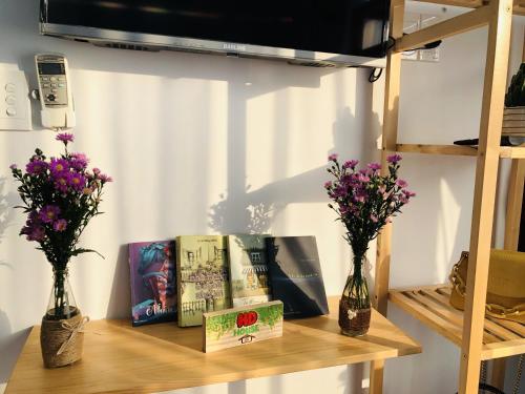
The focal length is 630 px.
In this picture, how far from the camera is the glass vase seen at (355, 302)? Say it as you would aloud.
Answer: five feet
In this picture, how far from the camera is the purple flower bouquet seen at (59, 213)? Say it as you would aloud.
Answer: four feet
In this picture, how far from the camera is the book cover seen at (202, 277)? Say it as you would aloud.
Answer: five feet
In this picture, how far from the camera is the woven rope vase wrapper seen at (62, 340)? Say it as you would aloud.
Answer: four feet
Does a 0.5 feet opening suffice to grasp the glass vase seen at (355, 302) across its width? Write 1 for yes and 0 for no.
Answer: 1
